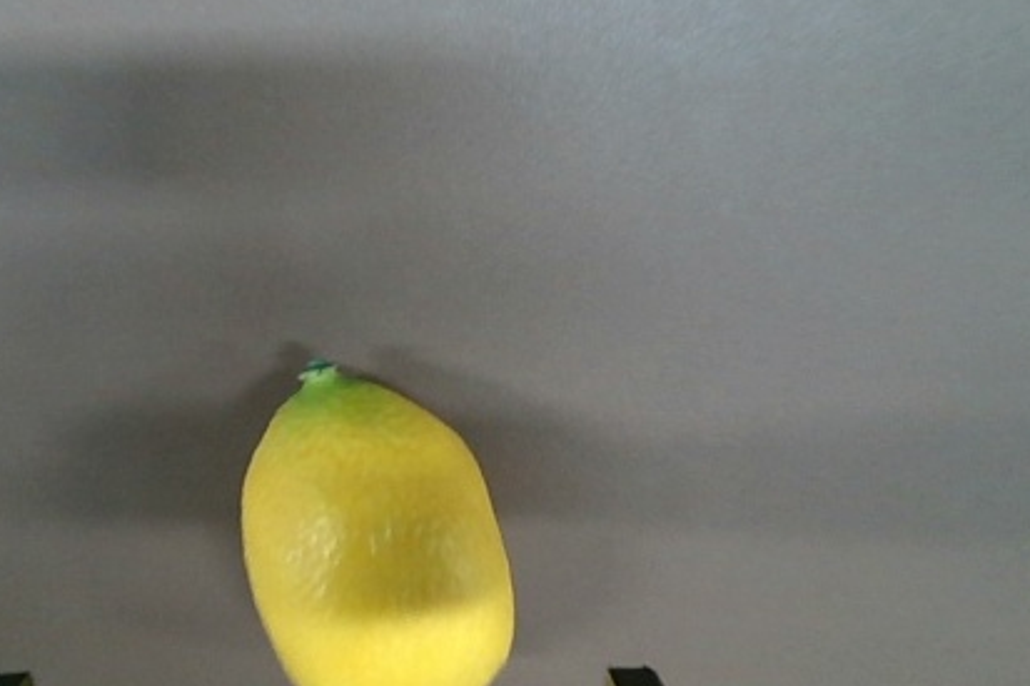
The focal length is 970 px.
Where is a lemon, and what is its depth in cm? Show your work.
Location: (372, 542)
Opposite edges: (251, 580), (492, 507)
Span in pixels = sqrt((492 - 251)^2 + (580 - 507)^2) = 252 px
True span: about 5.7 cm
Distance from the camera = focal length * true span / span in pixels = 970 * 5.7 / 252 = 21.9 cm
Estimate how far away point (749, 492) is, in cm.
25.4
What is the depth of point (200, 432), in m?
0.259
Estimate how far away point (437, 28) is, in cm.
22.3
